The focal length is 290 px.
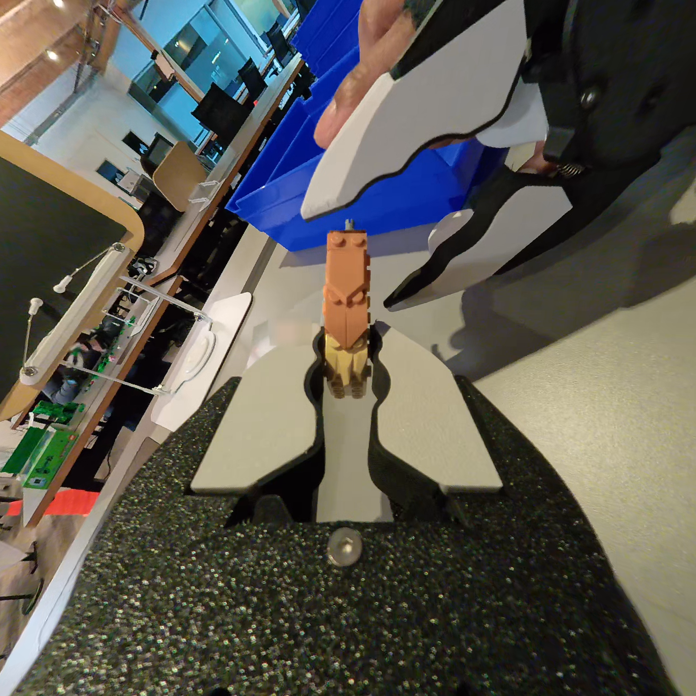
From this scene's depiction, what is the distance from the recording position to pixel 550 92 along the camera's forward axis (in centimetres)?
10.6

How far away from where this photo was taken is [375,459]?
72mm

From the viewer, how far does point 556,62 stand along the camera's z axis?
0.096 meters

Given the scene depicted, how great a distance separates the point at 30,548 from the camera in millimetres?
3186

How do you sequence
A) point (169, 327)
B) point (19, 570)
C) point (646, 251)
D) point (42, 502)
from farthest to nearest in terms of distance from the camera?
1. point (19, 570)
2. point (169, 327)
3. point (42, 502)
4. point (646, 251)

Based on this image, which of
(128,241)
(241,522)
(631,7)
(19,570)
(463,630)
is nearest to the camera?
(463,630)

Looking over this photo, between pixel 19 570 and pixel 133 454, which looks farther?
pixel 19 570

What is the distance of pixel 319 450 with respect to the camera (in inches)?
2.84

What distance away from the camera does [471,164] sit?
225 millimetres

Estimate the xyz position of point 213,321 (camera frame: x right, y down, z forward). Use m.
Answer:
(-0.232, -0.045, 0.504)

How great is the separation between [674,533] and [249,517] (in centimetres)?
15.1

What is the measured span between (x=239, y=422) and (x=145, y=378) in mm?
1900

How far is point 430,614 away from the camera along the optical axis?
0.139 feet

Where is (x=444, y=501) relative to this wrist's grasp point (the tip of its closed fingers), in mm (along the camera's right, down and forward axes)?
(22, 42, -81)

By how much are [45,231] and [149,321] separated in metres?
1.217

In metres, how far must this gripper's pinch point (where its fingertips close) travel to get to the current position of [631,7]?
0.136

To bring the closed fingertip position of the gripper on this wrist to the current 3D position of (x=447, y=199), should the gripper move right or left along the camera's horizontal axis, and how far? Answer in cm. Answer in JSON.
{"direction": "right", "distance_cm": 8.1}

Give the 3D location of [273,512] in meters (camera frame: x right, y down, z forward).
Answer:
(-0.015, 0.033, 0.058)

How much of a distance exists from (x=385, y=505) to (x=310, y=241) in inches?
12.88

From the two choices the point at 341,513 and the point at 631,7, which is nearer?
the point at 631,7

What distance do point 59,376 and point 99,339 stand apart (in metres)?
0.350

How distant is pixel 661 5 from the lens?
0.281ft

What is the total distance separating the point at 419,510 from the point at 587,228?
20.9 centimetres

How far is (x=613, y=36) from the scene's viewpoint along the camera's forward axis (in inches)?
3.51

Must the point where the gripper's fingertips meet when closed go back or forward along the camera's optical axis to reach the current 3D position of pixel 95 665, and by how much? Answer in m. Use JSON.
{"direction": "back", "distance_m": 0.106}

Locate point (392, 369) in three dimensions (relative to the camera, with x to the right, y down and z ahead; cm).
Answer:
(1.5, 0.7, 9.7)
